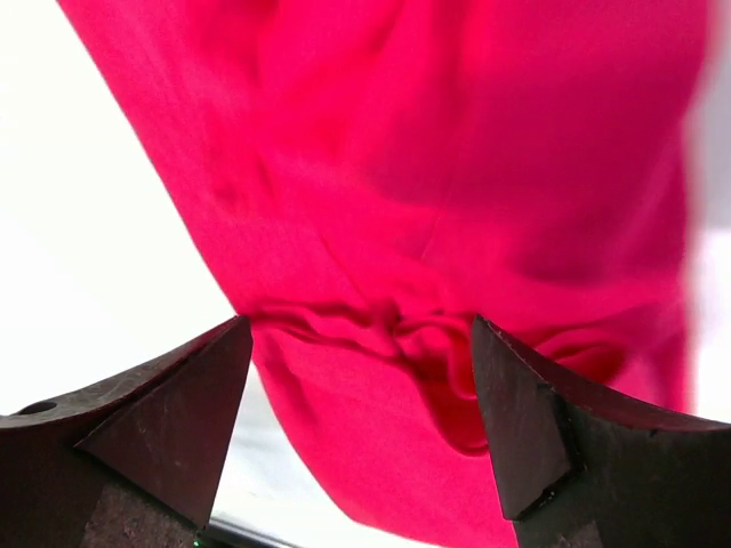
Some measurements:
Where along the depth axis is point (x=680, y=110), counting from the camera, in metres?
0.137 m.

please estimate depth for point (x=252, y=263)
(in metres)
0.239 m.

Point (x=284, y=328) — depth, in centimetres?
25.6 cm.

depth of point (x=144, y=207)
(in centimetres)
25.0 cm.

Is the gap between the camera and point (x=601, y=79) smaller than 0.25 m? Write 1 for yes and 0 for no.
1

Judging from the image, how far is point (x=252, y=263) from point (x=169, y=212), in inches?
2.2 in.

